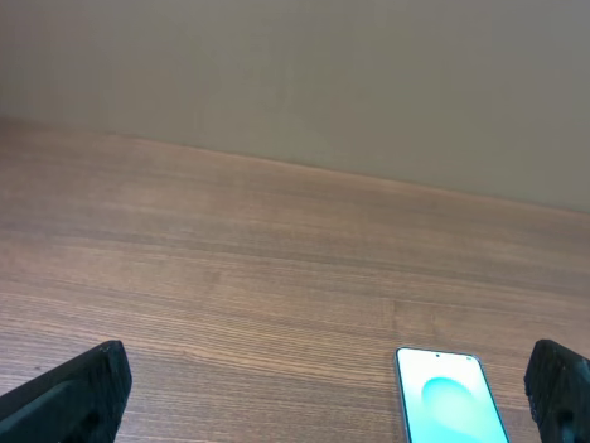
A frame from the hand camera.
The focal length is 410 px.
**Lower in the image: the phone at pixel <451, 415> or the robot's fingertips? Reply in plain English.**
In the image, the phone at pixel <451, 415> appears lower than the robot's fingertips.

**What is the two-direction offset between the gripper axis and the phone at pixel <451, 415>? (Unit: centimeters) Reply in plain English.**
Aligning the claw with the phone at pixel <451, 415> in the gripper's own frame takes 8.3 cm right and 17.3 cm down.

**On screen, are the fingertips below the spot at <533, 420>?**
No.

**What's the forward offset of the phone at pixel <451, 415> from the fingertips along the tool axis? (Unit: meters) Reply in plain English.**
Projected onto the approach axis, the distance from the fingertips to the phone at pixel <451, 415> comes to 0.120 m.

